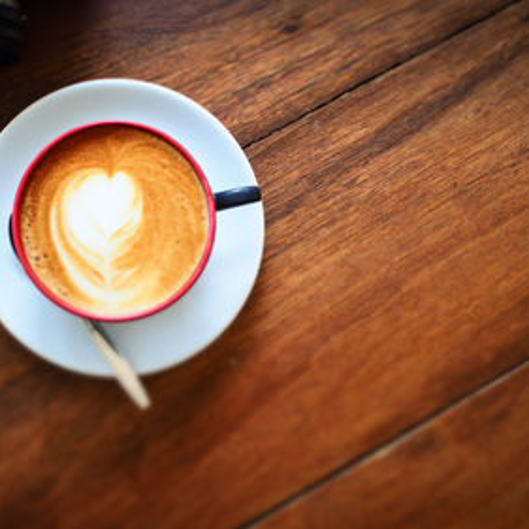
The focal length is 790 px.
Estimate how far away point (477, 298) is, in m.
0.424
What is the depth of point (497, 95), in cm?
43.7
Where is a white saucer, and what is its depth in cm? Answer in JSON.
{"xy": [127, 336], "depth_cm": 39.4}
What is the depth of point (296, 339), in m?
0.419
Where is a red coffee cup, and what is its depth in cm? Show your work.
Location: (206, 253)
Opposite edges: (12, 247), (260, 198)
Apparent size = √((260 - 12)² + (247 - 198)²) = 253 px
Actual size ≈ 12.1 cm
Depth = focal length · actual size / apparent size = 790 · 12.1 / 253 = 37.8 cm
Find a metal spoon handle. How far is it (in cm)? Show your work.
Location: (119, 366)
Opposite edges: (87, 320), (147, 405)
Apparent size = √((147 - 87)² + (405 - 320)²) = 104 px
Actual size ≈ 4.9 cm
Depth = focal length · actual size / apparent size = 790 · 4.9 / 104 = 37.2 cm
